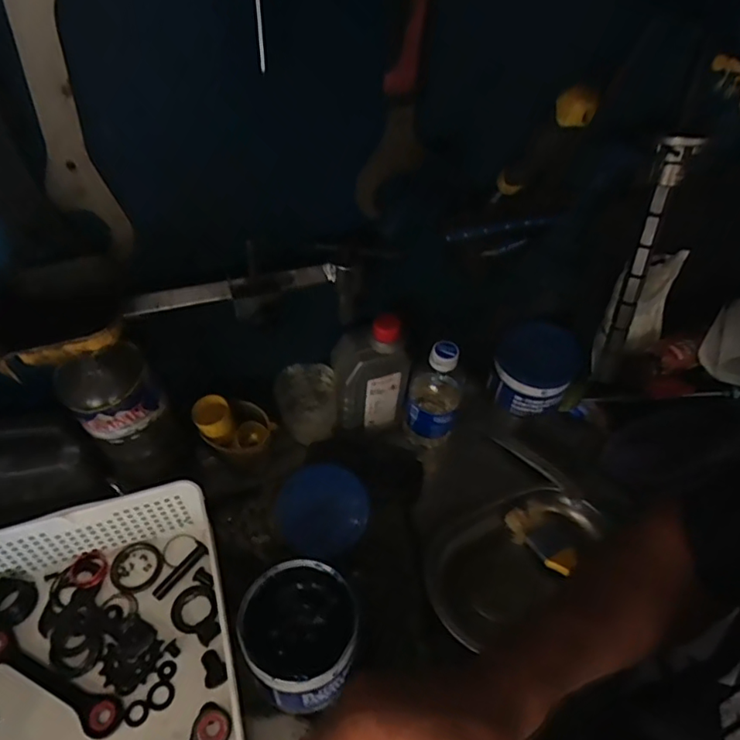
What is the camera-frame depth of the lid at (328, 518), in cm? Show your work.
Edge pixels: (322, 463), (322, 561)
Real size parallel to the image plane ≈ 11.1 cm
Size in pixels = 561 - 463 = 98 px
Focal length ≈ 550 px
Depth = focal length × real size / size in pixels = 550 × 11.1 / 98 = 62.3 cm
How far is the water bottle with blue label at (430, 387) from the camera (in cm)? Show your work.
Edge pixels: (448, 341), (422, 445)
Real size parallel to the image plane ≈ 12.5 cm
Size in pixels = √((448 - 422)² + (445 - 341)²) = 107 px
Depth = focal length × real size / size in pixels = 550 × 12.5 / 107 = 64.3 cm
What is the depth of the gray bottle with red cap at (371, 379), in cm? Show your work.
Edge pixels: (378, 315), (378, 430)
Real size parallel to the image plane ≈ 13.0 cm
Size in pixels = 430 - 315 = 115 px
Depth = focal length × real size / size in pixels = 550 × 13.0 / 115 = 62.2 cm
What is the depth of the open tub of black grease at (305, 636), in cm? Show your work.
Edge pixels: (297, 558), (297, 715)
Real size parallel to the image plane ≈ 14.1 cm
Size in pixels = 715 - 558 = 157 px
Depth = focal length × real size / size in pixels = 550 × 14.1 / 157 = 49.4 cm
